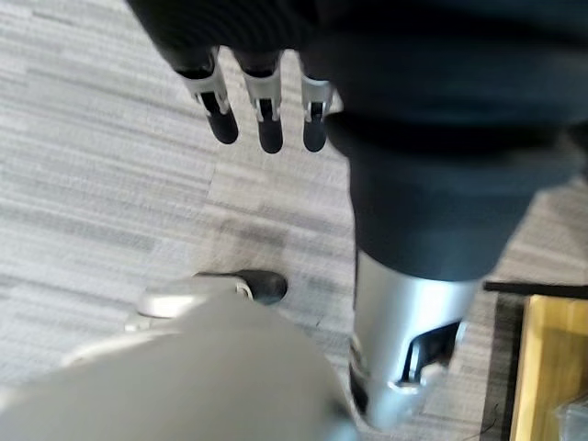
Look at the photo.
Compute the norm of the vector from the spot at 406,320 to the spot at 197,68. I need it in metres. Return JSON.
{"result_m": 0.117}
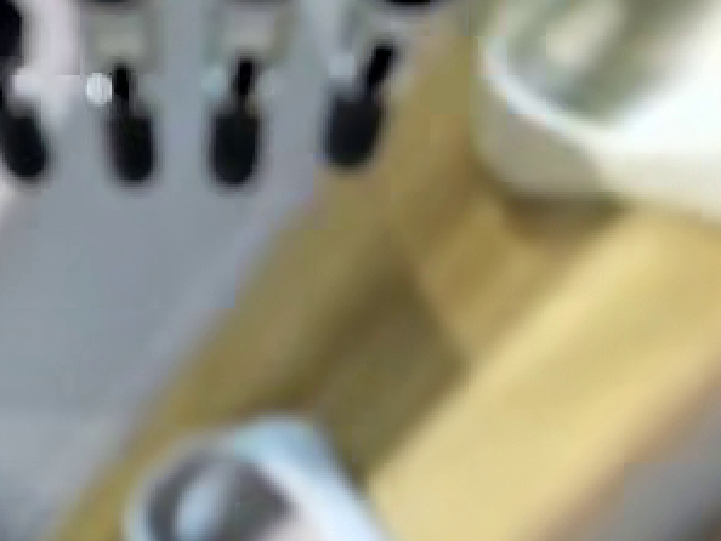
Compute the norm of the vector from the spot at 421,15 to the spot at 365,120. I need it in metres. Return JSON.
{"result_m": 0.029}
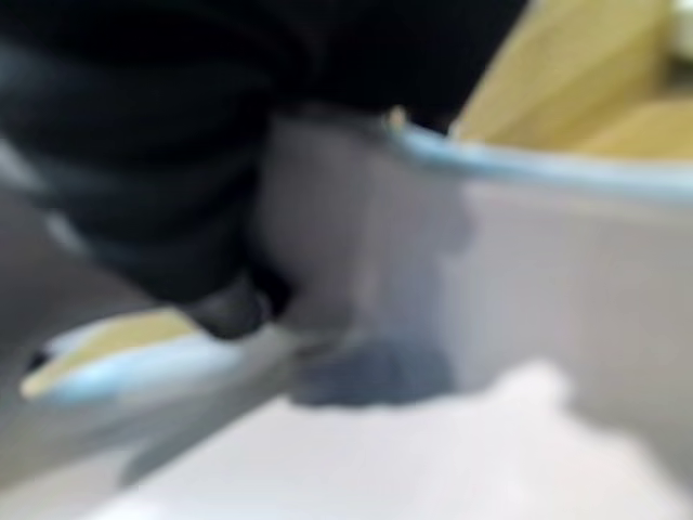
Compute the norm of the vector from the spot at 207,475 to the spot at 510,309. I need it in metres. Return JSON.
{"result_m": 0.098}
